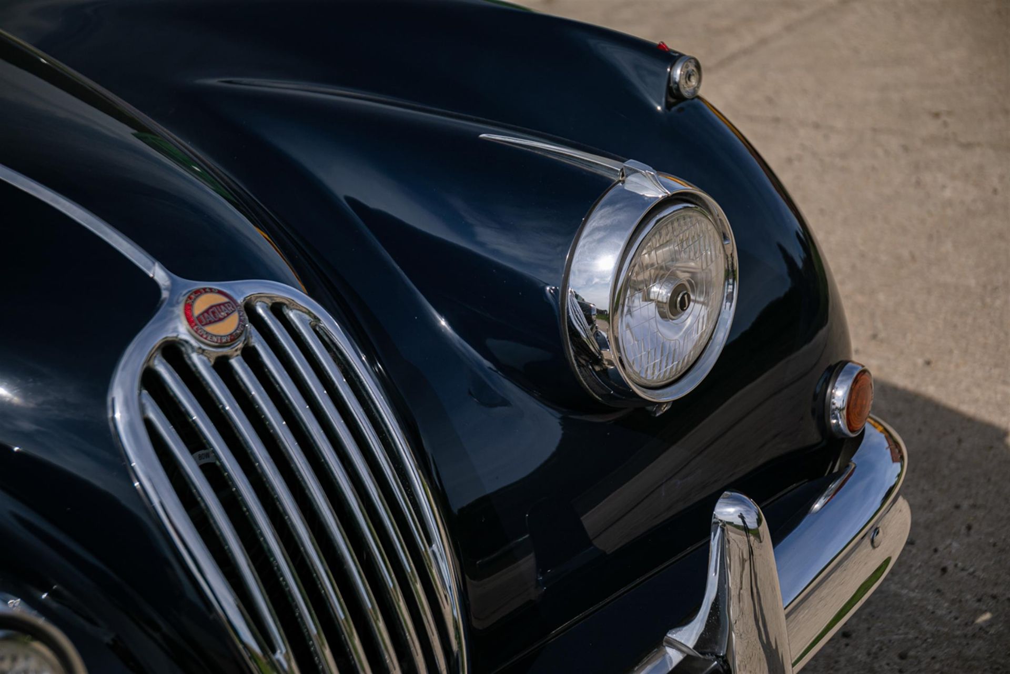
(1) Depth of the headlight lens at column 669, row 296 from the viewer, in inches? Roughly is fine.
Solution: 53 inches
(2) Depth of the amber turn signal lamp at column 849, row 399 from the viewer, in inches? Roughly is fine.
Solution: 60 inches
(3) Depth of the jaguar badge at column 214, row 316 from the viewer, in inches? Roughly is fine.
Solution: 45 inches
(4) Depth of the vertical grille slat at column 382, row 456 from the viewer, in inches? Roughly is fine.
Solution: 48 inches
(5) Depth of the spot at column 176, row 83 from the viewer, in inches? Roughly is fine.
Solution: 60 inches
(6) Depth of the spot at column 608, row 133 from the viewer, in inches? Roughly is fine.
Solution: 61 inches
